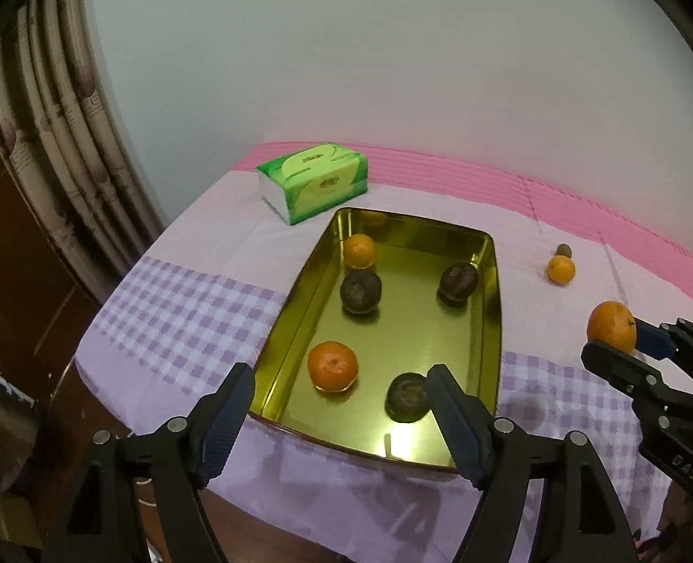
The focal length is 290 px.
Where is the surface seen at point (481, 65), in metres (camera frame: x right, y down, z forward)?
(0.231, -0.367, 0.337)

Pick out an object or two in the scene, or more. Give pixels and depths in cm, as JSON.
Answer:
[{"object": "tin", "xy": [491, 311], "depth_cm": 23.6}, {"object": "green tissue pack", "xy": [313, 182], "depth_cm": 34.8}, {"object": "table", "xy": [176, 297], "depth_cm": 30.2}]

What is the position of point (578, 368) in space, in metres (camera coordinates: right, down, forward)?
(0.243, 0.088, 0.213)

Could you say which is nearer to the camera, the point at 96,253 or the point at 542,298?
the point at 542,298

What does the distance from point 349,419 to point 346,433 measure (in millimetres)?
12

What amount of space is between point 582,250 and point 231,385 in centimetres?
47.5

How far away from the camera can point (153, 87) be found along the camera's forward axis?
0.52 meters

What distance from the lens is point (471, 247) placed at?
11.59 inches

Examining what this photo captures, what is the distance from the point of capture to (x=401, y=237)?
0.32 m

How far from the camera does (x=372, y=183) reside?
435 mm

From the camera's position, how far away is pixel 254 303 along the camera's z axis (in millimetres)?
289

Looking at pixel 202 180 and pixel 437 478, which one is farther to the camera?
pixel 202 180

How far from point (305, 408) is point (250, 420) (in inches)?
1.94

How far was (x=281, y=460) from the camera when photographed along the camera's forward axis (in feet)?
0.62

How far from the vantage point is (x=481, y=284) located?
0.29m

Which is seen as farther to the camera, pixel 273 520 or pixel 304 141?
pixel 304 141

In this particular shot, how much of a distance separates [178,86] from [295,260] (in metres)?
0.65

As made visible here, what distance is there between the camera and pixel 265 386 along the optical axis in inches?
8.32
